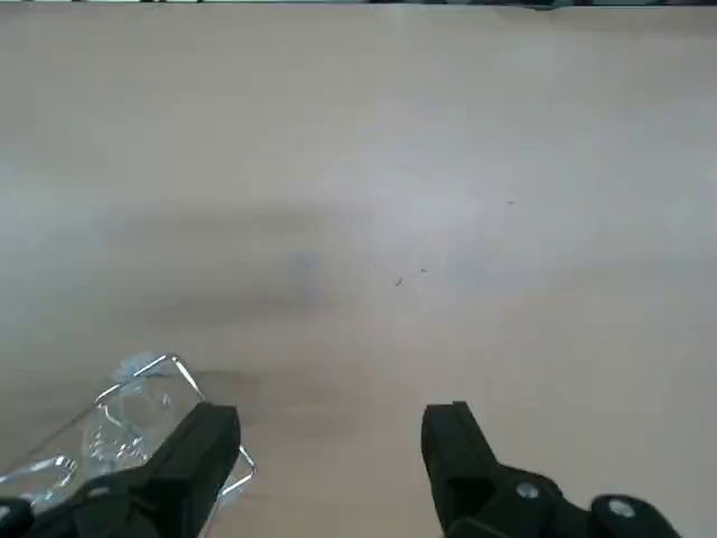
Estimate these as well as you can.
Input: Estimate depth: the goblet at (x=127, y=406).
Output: 0.549 meters
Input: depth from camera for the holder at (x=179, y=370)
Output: 0.548 meters
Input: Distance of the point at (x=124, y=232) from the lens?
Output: 0.520 meters
